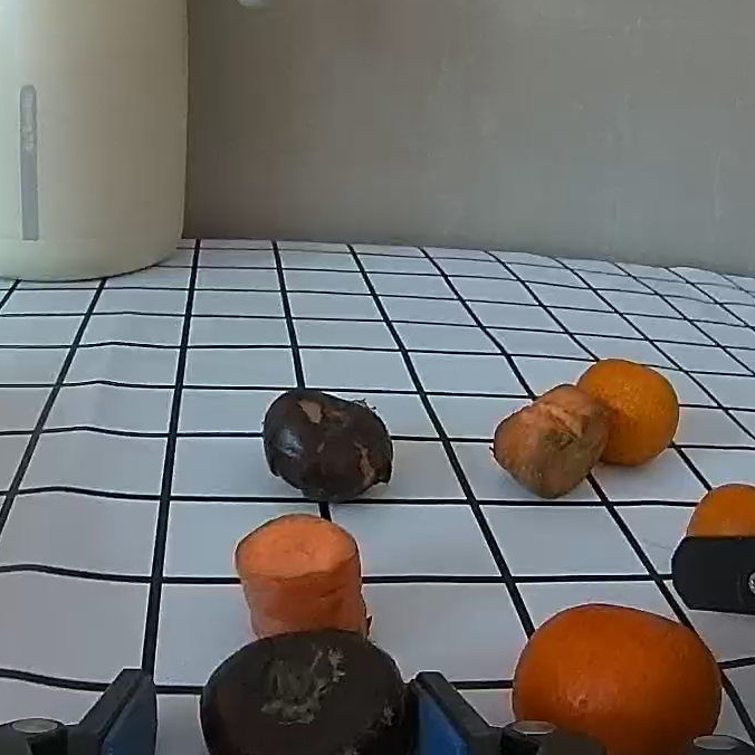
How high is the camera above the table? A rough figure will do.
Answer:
5 inches.
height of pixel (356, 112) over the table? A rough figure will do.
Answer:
3 inches.
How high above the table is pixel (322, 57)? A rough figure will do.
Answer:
5 inches.
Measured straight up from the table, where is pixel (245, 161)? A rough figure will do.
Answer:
2 inches.
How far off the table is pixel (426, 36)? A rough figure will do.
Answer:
5 inches.
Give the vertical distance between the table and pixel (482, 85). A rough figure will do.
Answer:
4 inches.
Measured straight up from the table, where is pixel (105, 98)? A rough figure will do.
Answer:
4 inches.
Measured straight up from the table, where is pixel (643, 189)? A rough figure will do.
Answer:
2 inches.
